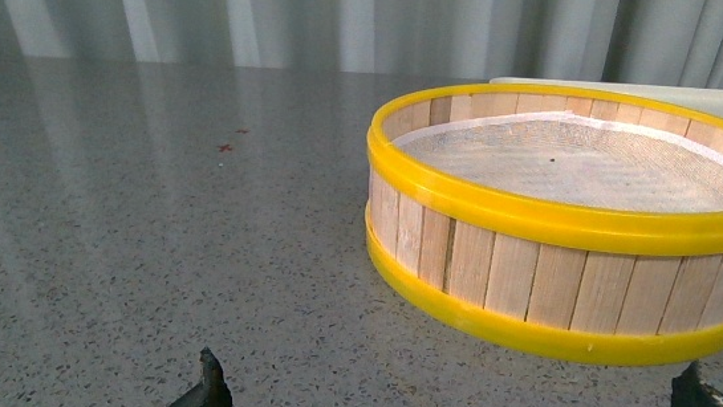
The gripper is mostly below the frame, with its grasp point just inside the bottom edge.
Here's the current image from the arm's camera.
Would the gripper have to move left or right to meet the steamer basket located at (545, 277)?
For the steamer basket located at (545, 277), it's right.
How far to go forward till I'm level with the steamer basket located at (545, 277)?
Around 3.9 inches to go.
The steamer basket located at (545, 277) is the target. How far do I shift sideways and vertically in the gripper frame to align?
Shift 1.9 inches to the right and 1.2 inches down.
